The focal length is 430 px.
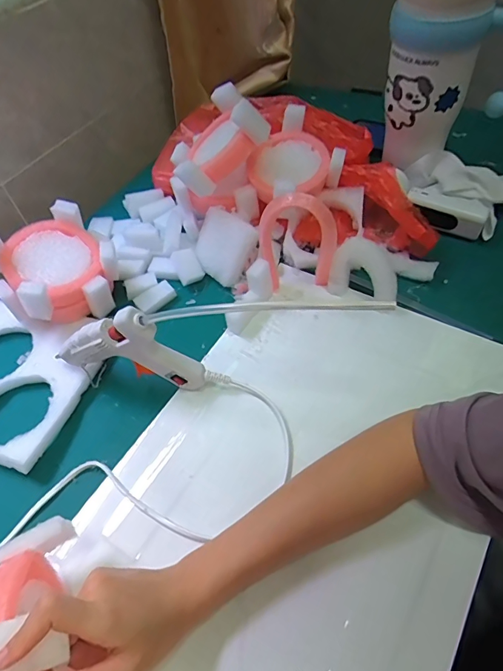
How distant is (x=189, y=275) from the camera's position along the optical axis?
534mm

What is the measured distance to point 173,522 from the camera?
36.1 centimetres

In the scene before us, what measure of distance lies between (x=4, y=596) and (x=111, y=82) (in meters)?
0.748

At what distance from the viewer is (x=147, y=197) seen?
0.617 metres

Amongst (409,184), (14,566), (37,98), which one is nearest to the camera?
(14,566)

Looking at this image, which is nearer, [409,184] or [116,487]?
[116,487]

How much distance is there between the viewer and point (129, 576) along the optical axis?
0.937ft

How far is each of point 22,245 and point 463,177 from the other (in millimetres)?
533

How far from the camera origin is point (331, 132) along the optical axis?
554 mm

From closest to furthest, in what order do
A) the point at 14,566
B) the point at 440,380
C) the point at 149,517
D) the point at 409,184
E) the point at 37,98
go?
the point at 14,566
the point at 149,517
the point at 440,380
the point at 409,184
the point at 37,98

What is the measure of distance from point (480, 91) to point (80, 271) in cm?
56.8

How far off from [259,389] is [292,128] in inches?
13.02

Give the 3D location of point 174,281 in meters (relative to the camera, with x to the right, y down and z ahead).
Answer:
(-0.097, -0.068, 0.536)

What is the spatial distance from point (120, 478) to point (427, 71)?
1.723 feet

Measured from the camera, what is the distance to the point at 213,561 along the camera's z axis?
12.16 inches

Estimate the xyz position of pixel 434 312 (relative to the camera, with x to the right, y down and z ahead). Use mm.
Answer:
(203, -26, 473)

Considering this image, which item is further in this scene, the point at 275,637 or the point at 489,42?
the point at 489,42

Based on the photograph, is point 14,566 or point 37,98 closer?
point 14,566

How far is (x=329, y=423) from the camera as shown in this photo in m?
0.409

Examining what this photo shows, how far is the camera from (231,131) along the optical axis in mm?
464

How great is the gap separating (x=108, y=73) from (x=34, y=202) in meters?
0.248

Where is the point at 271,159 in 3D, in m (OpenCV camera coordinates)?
(0.025, -0.217, 0.526)

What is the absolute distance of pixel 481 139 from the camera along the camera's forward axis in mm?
724
